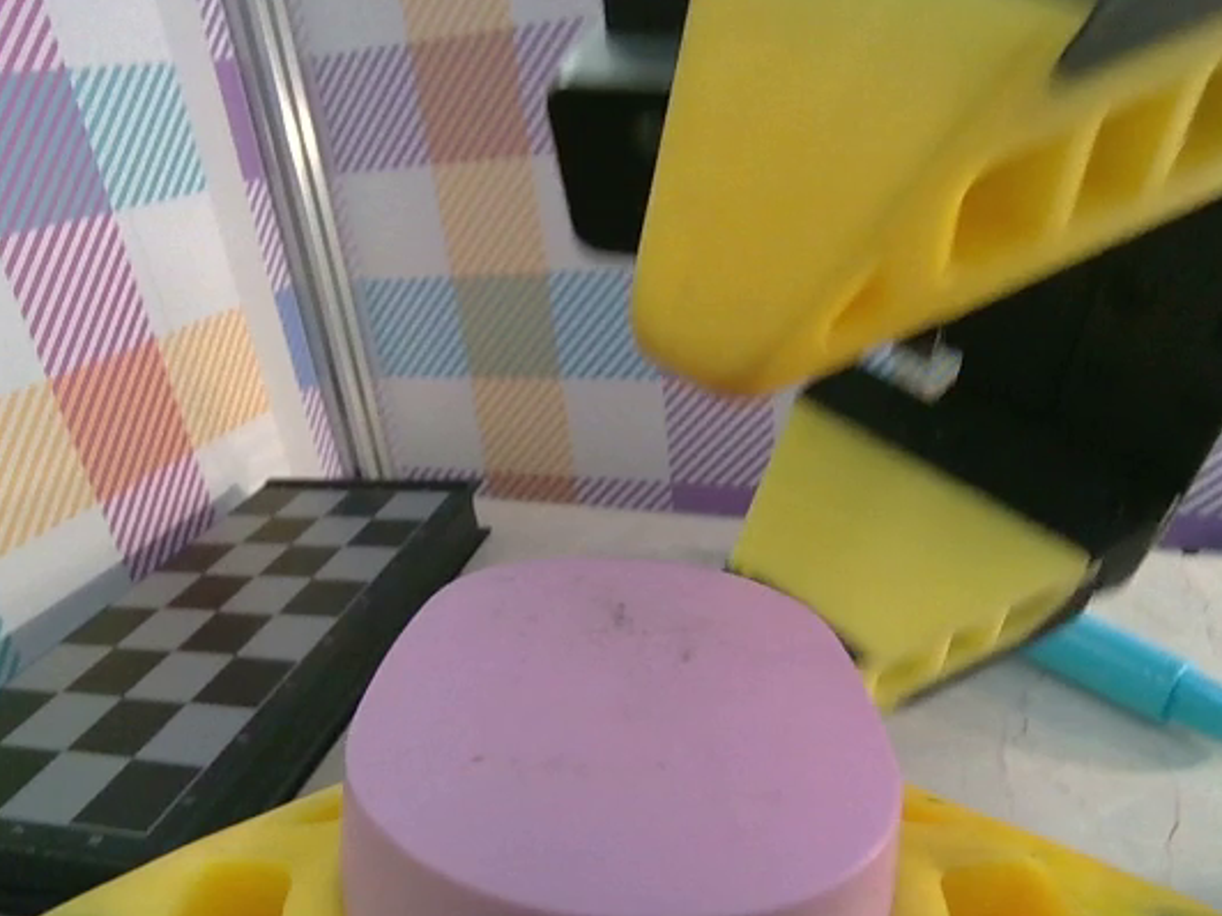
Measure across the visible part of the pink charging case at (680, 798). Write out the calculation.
True size ≈ 3.5 cm
Opposite edges: (346, 798), (900, 798)
Apparent size = 900 - 346 = 554 px
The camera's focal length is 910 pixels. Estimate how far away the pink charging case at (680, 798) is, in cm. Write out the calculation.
Distance from the camera = focal length × true size / apparent size = 910 × 3.5 / 554 = 5.7 cm
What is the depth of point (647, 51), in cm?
16.2
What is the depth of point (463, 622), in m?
0.07
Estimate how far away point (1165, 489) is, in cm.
14.6
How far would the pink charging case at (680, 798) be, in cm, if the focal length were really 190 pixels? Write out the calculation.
Distance from the camera = focal length × true size / apparent size = 190 × 3.5 / 554 = 1.2 cm
